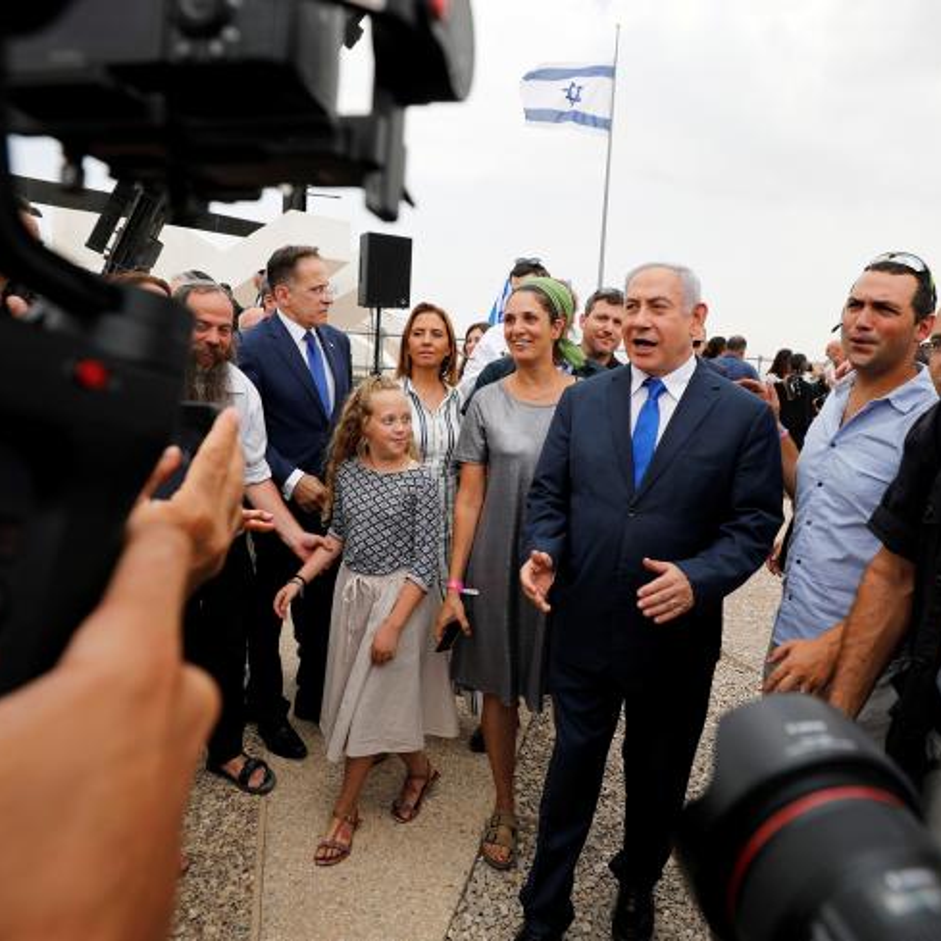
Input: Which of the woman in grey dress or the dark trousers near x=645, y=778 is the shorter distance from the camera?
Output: The dark trousers.
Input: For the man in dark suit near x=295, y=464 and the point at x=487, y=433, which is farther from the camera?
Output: The man in dark suit near x=295, y=464.
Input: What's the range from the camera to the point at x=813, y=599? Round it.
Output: 2.0 m.
